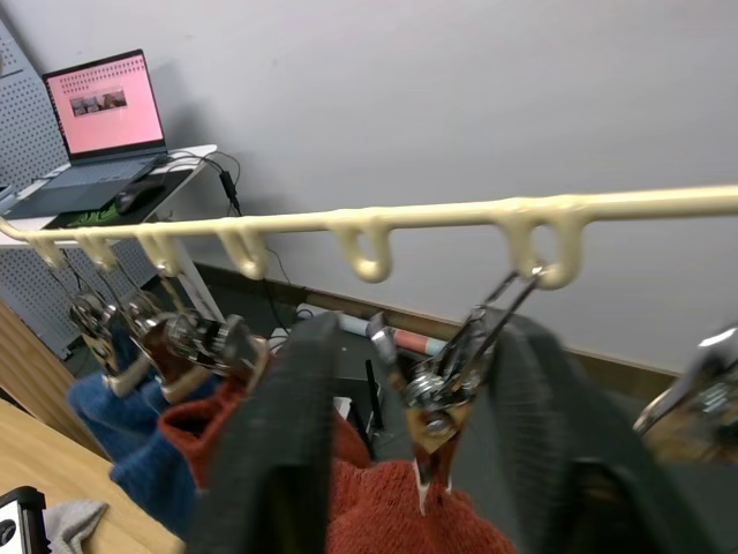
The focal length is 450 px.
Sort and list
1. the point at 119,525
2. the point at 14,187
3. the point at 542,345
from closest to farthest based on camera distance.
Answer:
the point at 542,345, the point at 119,525, the point at 14,187

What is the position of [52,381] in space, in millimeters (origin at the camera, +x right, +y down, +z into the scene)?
(-359, 120, 500)

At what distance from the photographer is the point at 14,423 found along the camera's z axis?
473 millimetres

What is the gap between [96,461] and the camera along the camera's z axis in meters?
0.410

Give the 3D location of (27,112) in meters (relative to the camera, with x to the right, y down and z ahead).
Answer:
(-0.929, -0.436, 1.195)

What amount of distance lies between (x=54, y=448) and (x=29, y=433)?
5.0 cm

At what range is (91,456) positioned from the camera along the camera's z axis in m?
0.415

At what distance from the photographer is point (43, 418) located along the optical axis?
0.476 metres

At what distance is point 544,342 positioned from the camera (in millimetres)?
82

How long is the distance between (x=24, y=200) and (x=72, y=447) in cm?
84.1

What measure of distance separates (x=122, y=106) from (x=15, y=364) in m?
0.735

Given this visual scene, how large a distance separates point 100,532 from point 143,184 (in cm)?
75.2

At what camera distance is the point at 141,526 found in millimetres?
351

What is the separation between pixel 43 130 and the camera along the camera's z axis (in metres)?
1.224

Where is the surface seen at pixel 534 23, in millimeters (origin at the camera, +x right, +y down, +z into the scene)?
(252, -387, 689)

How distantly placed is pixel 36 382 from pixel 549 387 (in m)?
0.590

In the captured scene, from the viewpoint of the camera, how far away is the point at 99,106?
1030 mm

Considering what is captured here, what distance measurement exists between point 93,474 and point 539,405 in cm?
45.6

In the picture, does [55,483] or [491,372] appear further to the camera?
[55,483]

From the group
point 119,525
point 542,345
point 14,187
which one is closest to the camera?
point 542,345

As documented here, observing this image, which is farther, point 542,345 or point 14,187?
point 14,187

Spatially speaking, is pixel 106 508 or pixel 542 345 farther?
pixel 106 508

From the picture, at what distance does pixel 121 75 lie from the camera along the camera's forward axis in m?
0.994
